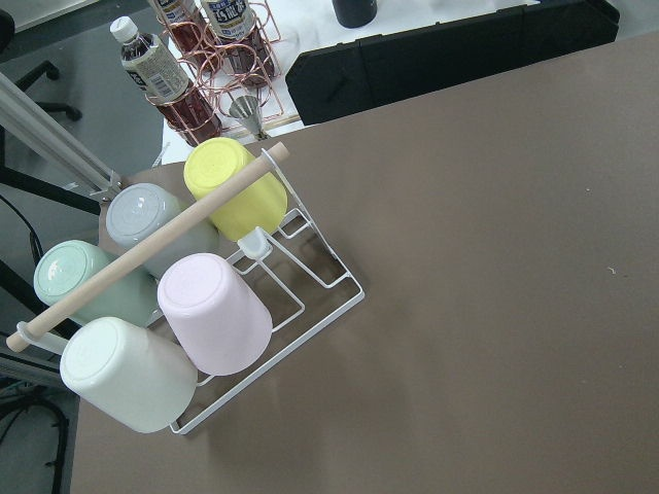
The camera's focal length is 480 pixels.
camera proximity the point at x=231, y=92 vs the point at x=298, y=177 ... the point at x=298, y=177
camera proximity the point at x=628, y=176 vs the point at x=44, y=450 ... the point at x=628, y=176
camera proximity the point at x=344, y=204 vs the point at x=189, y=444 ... the point at x=189, y=444
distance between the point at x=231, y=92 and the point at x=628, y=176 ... 21.6 inches
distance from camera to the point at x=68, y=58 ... 90.9 inches
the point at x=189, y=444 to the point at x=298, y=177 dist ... 12.1 inches
